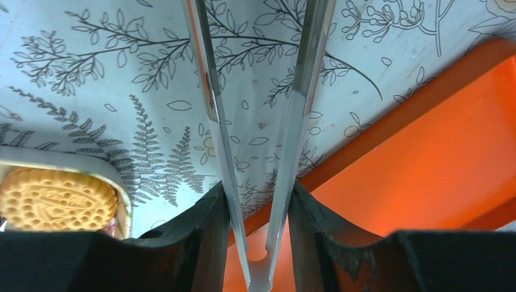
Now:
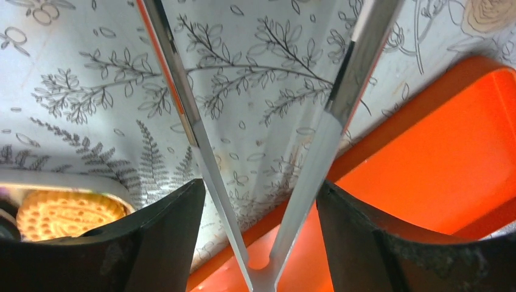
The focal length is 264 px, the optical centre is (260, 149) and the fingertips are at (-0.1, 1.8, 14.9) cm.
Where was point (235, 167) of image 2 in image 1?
[236, 151]
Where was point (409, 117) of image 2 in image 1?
[421, 104]
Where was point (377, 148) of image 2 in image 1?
[385, 137]
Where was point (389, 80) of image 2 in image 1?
[404, 61]
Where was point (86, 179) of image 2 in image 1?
[74, 158]
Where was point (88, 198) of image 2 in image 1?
[75, 178]
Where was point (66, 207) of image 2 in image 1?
[51, 187]
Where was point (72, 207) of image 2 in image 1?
[57, 188]
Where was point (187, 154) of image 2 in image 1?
[184, 135]
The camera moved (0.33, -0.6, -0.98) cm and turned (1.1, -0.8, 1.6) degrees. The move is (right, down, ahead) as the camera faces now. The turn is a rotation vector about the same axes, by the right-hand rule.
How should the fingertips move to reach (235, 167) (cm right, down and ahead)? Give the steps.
Match in image 1: (236, 151)
Lens distortion: small
With the camera's turn undone = (236, 151) rotated by (-1.1, 0.8, -1.6) degrees = (240, 157)
Disparity in y = 157 - 167 = -10 px
Pixels from centre = 157 - 149 = 8 px
Depth = (focal length * move down - pixels from centre * move ahead) / disparity = (264 * (-0.6) - 8 * (-0.98)) / (-10) = (-158.4 - (-7.84)) / (-10) = -150.56 / (-10) = 15.1 cm
Right of the camera = (x - centre x) * depth / focal length = (235 - 260) * 15.1 / 264 = -1.4 cm
Down from the camera = (y - centre y) * depth / focal length = (167 - 149) * 15.1 / 264 = 1.0 cm
From the fingertips = (right, down, depth) - fingertips = (-1.4, 1.0, 15.1) - (-0.1, 1.8, 14.9) = (-1.3, -0.8, 0.2) cm
Between the fingers? maybe
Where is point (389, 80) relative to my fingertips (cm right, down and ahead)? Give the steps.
Match in image 1: (404, 61)
Lens distortion: small
With the camera's turn undone = (404, 61) rotated by (-1.1, 0.8, -1.6) degrees = (405, 62)
Disparity in y = 62 - 80 = -18 px
Pixels from centre = 62 - 149 = -87 px
Depth = (focal length * move down - pixels from centre * move ahead) / disparity = (264 * (-0.6) - (-87) * (-0.98)) / (-18) = (-158.4 - 85.26) / (-18) = -243.66 / (-18) = 13.5 cm
Right of the camera = (x - centre x) * depth / focal length = (389 - 260) * 13.5 / 264 = 6.6 cm
Down from the camera = (y - centre y) * depth / focal length = (80 - 149) * 13.5 / 264 = -3.5 cm
From the fingertips = (right, down, depth) - fingertips = (6.6, -3.5, 13.5) - (-0.1, 1.8, 14.9) = (6.7, -5.3, -1.4) cm
Between the fingers? no
